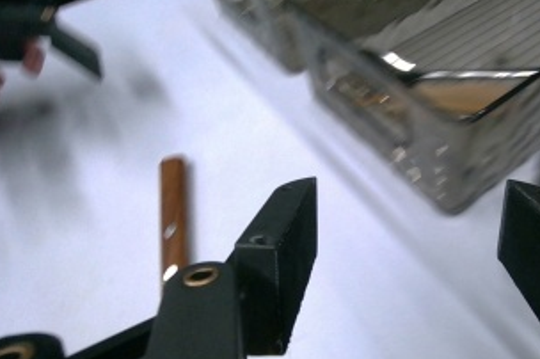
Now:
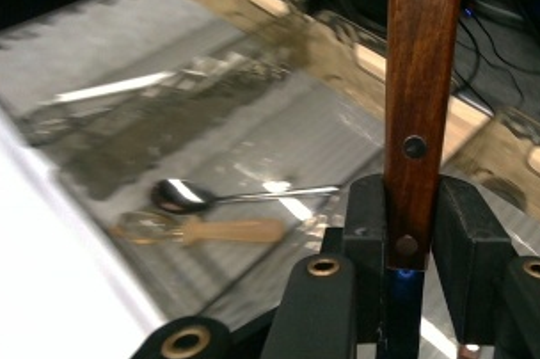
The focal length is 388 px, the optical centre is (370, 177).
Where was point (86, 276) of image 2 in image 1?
[285, 132]
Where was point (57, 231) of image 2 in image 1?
[254, 94]
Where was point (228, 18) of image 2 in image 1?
out of view
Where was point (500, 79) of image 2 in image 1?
out of view
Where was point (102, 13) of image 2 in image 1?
out of view
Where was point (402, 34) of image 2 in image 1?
moved
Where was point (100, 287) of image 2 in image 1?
[301, 142]
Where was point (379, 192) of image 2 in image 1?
on the gripper
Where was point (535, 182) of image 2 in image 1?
out of view
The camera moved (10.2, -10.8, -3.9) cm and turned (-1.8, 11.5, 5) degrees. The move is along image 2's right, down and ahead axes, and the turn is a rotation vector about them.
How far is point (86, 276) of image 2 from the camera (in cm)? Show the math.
Match in image 1: (285, 132)
Lens distortion: small
Corrected for the turn = (285, 132) rotated by (1.8, -11.5, -5) degrees = (193, 128)
Parallax in y = 128 − 276 = -148 px
Pixels from centre = 128 − 177 = -49 px
Depth = (focal length × move down − pixels from centre × move ahead) / parallax = (388 × (-10.8) − (-49) × (-3.9)) / (-148) = (-4190.4 − 191.1) / (-148) = -4381.5 / (-148) = 29.6 cm
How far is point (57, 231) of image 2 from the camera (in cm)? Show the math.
Match in image 1: (254, 94)
Lens distortion: small
Corrected for the turn = (254, 94) rotated by (1.8, -11.5, -5) degrees = (153, 88)
Parallax in y = 88 − 231 = -143 px
Pixels from centre = 88 − 177 = -89 px
Depth = (focal length × move down − pixels from centre × move ahead) / parallax = (388 × (-10.8) − (-89) × (-3.9)) / (-143) = (-4190.4 − 347.1) / (-143) = -4537.5 / (-143) = 31.7 cm
